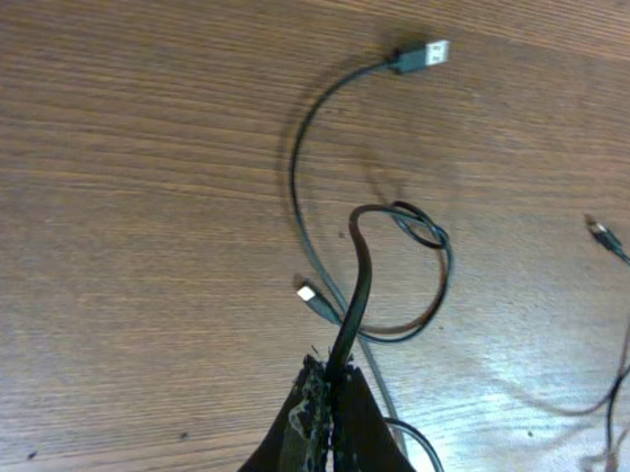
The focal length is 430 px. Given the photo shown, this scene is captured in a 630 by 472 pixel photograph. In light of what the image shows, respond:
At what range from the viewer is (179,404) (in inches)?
9.47

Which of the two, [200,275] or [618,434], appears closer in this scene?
[200,275]

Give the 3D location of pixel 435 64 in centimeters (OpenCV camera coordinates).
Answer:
(6.8, -9.7, 23.7)

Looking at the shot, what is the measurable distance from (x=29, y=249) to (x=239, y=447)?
156 millimetres

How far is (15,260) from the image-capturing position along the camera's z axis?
8.25 inches

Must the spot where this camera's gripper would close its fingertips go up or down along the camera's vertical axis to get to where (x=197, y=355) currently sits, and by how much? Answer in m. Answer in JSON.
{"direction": "down", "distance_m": 0.032}

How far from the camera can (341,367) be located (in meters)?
0.089

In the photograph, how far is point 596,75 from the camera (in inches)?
10.31

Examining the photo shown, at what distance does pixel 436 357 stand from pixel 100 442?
7.92 inches

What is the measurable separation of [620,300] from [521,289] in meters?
0.091

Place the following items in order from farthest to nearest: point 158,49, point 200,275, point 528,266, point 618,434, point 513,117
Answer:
point 618,434 → point 528,266 → point 513,117 → point 200,275 → point 158,49

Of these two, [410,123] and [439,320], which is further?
[439,320]

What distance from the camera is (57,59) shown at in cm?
19.8

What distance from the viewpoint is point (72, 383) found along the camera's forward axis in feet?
0.741

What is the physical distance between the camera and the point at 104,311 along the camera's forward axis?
0.731ft

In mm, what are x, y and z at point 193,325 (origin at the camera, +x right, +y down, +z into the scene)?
(-65, 49, 234)

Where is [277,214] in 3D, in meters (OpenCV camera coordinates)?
(-0.020, -0.012, 0.233)

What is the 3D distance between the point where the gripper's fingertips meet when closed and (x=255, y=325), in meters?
0.153

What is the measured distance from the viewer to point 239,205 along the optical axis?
228 millimetres

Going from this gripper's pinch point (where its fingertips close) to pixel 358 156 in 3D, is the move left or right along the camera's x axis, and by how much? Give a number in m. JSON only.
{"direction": "right", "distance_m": 0.020}

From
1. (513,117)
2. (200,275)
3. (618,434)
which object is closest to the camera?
(200,275)

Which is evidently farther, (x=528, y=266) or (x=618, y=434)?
(x=618, y=434)

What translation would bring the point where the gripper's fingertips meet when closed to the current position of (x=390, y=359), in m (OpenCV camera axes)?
(0.043, 0.044, 0.171)

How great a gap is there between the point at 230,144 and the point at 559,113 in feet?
0.673

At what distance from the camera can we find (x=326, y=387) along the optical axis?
0.265ft

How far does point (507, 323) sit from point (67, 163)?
0.901 ft

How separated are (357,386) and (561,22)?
0.893 feet
